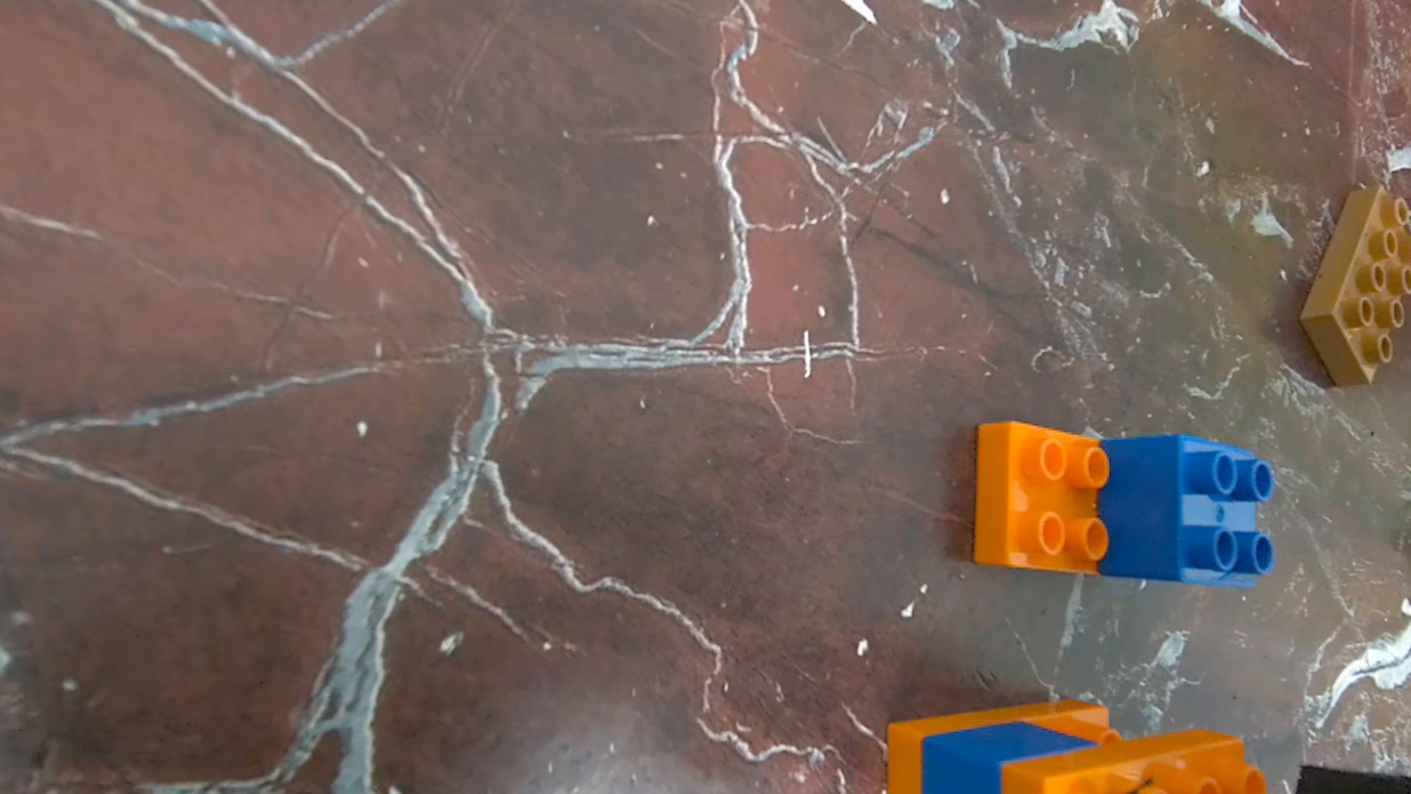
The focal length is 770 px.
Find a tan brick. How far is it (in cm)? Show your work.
Position in the image: (1367, 288)
Endpoints: (1332, 379), (1392, 194)
Size in the image = √((1392 − 1332)² + (379 − 194)²) = 194 px
Real size ≈ 6.8 cm
Depth = focal length × real size ÷ size in the image = 770 × 6.8 ÷ 194 = 27.0 cm
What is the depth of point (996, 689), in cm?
18.5
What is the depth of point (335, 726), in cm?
11.9
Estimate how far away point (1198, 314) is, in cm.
23.3
